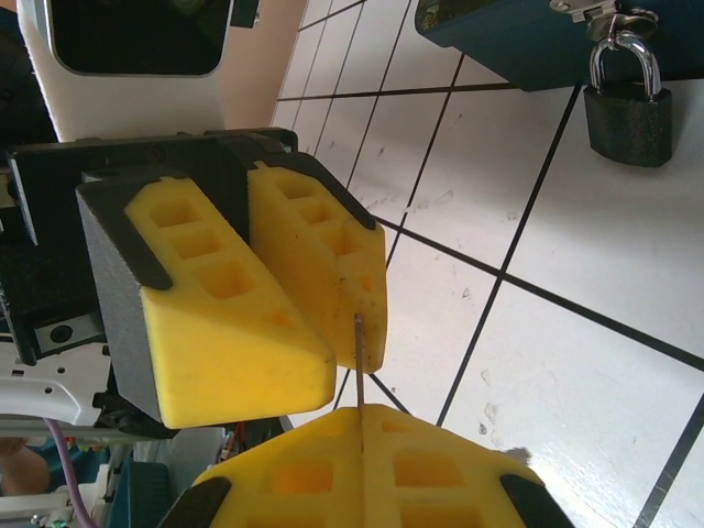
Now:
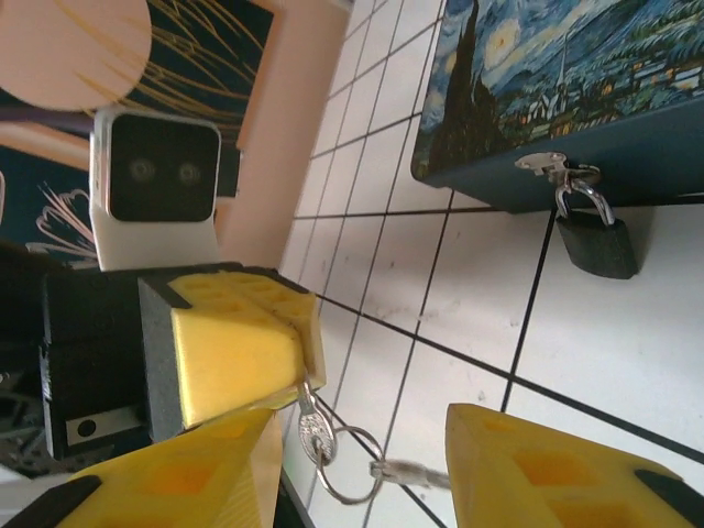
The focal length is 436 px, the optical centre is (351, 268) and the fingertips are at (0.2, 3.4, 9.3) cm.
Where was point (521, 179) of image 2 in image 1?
[550, 35]
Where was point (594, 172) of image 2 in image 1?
[651, 19]
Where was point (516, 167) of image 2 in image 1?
[550, 10]
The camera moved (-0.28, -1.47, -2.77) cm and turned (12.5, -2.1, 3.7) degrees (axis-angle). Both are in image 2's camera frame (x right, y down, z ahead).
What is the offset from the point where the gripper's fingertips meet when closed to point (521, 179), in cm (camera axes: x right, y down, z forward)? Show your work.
Same point in image 1: (550, 35)
Lens distortion: small
With the camera's turn undone = (550, 35) rotated by (-12.5, 2.1, -3.7) degrees = (540, 132)
Parallax in y = 132 − 179 = -47 px
Pixels from centre = 132 − 268 = -136 px
Depth = (focal length × move down − pixels from centre × move ahead) ÷ parallax = (436 × (-1.47) − (-136) × (-2.77)) ÷ (-47) = (-640.92 − 376.72) ÷ (-47) = -1017.64 ÷ (-47) = 21.7 cm
Right of the camera = (x − centre x) × depth ÷ focal length = (521 − 351) × 21.7 ÷ 436 = 8.5 cm
Down from the camera = (y − centre y) × depth ÷ focal length = (179 − 268) × 21.7 ÷ 436 = -4.4 cm
Offset = (right, down, depth) − fingertips = (8.5, -4.4, 21.7) − (0.2, 3.4, 9.3) = (8.3, -7.8, 12.4) cm
Between the fingers? no
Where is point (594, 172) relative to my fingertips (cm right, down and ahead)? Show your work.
Same point in image 1: (651, 19)
Lens distortion: small
With the camera's turn undone = (651, 19) rotated by (-12.5, 2.1, -3.7) degrees = (632, 111)
Parallax in y = 111 − 172 = -61 px
Pixels from centre = 111 − 268 = -157 px
Depth = (focal length × move down − pixels from centre × move ahead) ÷ parallax = (436 × (-1.47) − (-157) × (-2.77)) ÷ (-61) = (-640.92 − 434.89) ÷ (-61) = -1075.81 ÷ (-61) = 17.6 cm
Right of the camera ≈ 9.9 cm
Down from the camera ≈ -4.0 cm
Offset = (right, down, depth) − fingertips = (9.9, -4.0, 17.6) − (0.2, 3.4, 9.3) = (9.7, -7.4, 8.3) cm
Between the fingers? no
